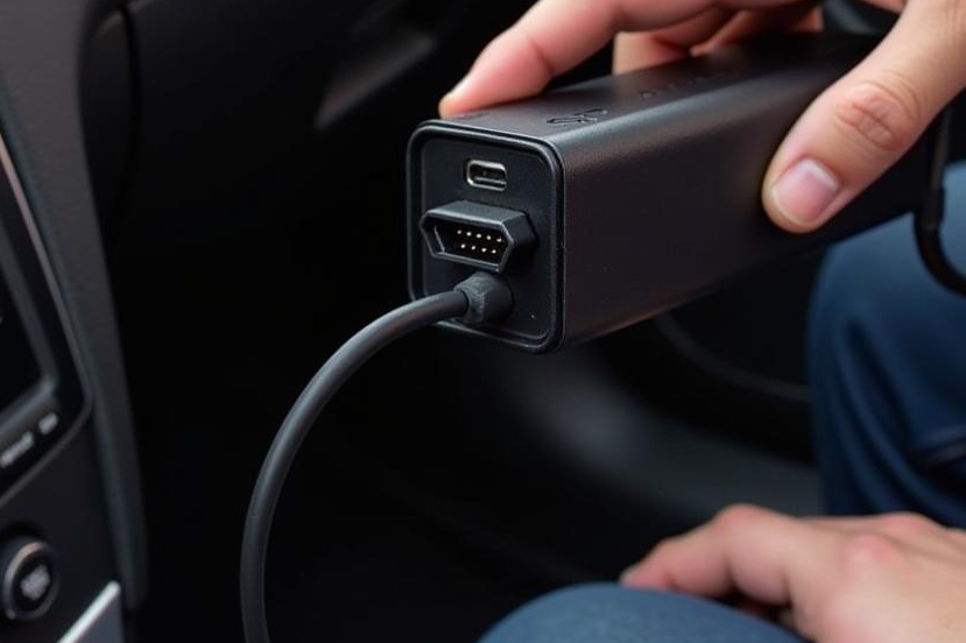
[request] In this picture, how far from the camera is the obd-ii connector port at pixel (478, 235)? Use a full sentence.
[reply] The estimated depth of the obd-ii connector port at pixel (478, 235) from the camera is 61.9 centimeters.
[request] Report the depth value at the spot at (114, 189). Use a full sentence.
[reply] The distance between the lens and the spot at (114, 189) is 82.4 centimeters.
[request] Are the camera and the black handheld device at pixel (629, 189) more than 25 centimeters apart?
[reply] yep
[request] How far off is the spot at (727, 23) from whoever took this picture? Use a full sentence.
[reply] The image puts the spot at (727, 23) at a depth of 76.0 centimeters.
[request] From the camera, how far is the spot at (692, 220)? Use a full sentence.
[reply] The z-distance from the camera to the spot at (692, 220) is 64.7 centimeters.
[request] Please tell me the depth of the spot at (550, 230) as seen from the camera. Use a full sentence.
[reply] From the lens, the spot at (550, 230) is about 60.8 centimeters away.
